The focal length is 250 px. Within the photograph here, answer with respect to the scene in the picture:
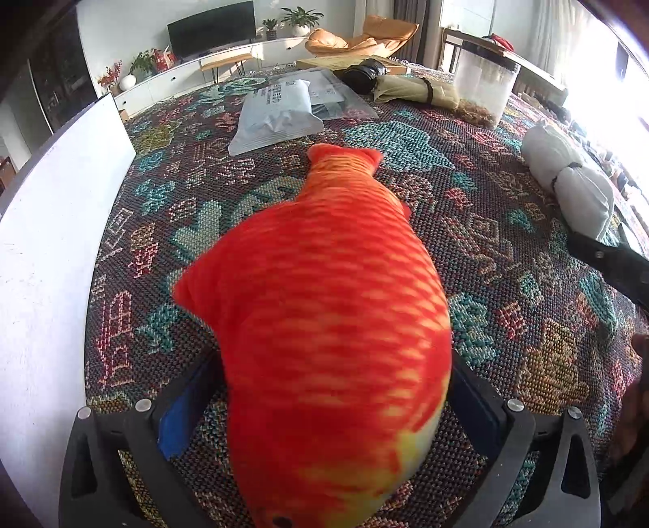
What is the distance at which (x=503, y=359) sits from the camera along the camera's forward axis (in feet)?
0.353

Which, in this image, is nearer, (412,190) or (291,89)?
(412,190)

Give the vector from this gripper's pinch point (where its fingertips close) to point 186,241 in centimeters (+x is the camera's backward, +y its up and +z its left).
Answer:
(-1.4, 6.0, 9.3)

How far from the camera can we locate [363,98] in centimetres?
26.1

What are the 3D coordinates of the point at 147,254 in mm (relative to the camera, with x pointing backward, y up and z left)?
(-140, 17, 126)

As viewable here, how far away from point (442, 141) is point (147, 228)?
281 millimetres

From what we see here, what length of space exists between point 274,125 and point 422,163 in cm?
13.3

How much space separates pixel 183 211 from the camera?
0.524 ft

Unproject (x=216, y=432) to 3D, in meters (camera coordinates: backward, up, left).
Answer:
(-0.091, -0.070, 0.051)

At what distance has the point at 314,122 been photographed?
0.610ft

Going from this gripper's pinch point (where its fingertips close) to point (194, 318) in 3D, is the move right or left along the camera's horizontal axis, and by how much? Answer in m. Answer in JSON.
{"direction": "left", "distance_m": 0.071}

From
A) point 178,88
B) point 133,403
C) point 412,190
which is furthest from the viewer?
point 178,88

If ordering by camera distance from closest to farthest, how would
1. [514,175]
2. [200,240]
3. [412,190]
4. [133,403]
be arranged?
[133,403] → [200,240] → [412,190] → [514,175]

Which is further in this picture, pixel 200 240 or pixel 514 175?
pixel 514 175

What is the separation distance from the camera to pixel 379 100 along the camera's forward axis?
0.248m

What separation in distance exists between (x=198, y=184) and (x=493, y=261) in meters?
0.228

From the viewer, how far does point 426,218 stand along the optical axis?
15.5cm

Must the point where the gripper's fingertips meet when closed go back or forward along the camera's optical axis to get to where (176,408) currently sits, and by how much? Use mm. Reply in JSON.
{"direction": "back", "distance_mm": 65}

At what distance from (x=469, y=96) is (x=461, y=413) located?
35.9 cm

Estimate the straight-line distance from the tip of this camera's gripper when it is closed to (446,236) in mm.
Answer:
101

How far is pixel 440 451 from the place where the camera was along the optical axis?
0.285 ft

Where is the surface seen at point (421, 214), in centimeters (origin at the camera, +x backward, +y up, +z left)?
(-15.7, 4.4, -6.3)

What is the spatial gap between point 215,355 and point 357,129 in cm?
22.8

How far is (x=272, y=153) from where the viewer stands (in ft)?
0.629

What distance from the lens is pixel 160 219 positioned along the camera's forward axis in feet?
0.511

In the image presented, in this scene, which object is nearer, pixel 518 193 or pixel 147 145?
pixel 518 193

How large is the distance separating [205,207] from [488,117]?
1.191ft
